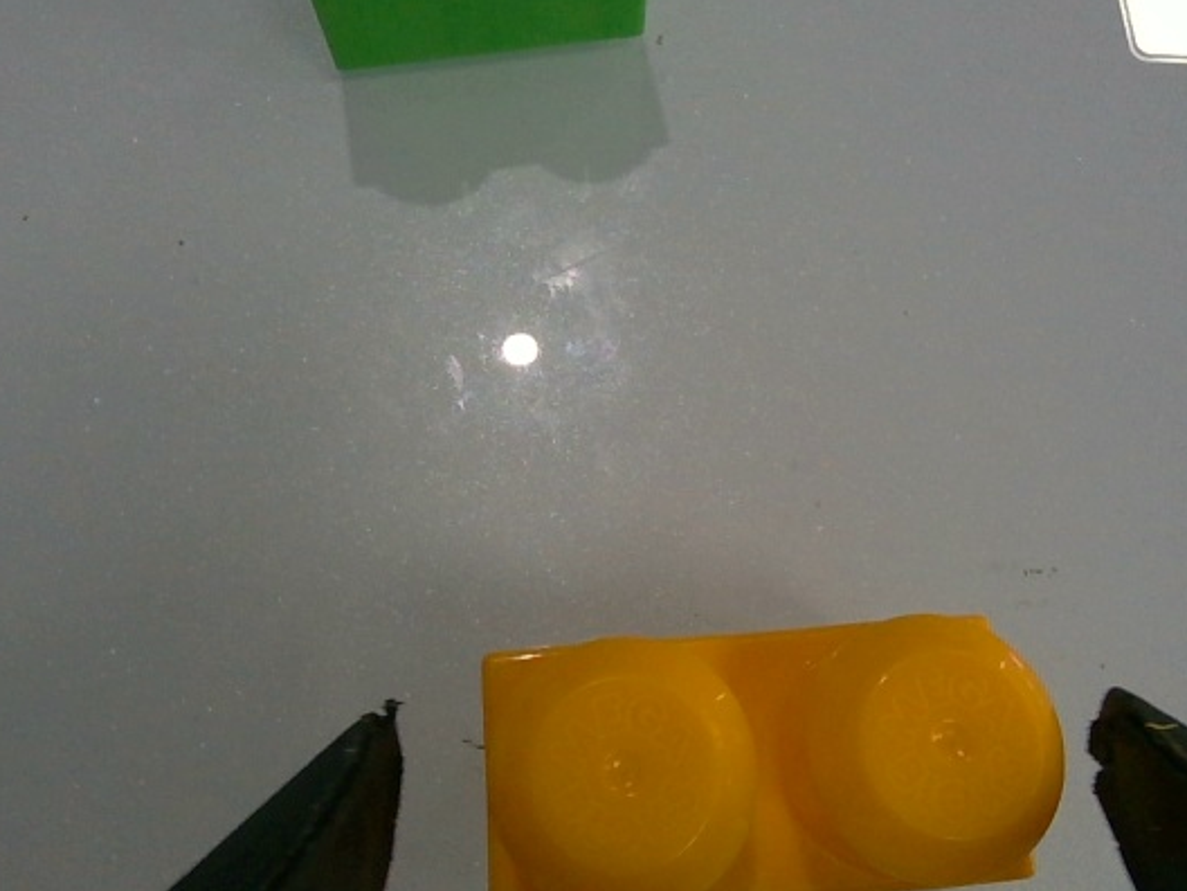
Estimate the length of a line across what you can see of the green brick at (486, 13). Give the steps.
Real size ≈ 6.3 cm
Edges: (318, 13), (644, 13)
Apparent size = 644 - 318 = 326 px
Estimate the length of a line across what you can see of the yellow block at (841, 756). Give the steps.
Real size ≈ 5.7 cm
Edges: (488, 792), (1060, 734)
Apparent size = √((1060 - 488)² + (792 - 734)²) = 575 px
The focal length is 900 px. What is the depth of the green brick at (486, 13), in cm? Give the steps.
Depth = focal length × real size / apparent size = 900 × 6.3 / 326 = 17.4 cm
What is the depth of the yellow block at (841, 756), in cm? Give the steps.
Depth = focal length × real size / apparent size = 900 × 5.7 / 575 = 8.9 cm
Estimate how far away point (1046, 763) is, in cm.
8.7
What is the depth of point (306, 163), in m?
0.174
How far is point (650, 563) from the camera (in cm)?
15.3
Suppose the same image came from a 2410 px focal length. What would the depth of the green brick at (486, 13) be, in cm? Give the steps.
Depth = focal length × real size / apparent size = 2410 × 6.3 / 326 = 46.6 cm
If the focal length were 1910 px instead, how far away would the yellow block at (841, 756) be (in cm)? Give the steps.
Depth = focal length × real size / apparent size = 1910 × 5.7 / 575 = 18.9 cm
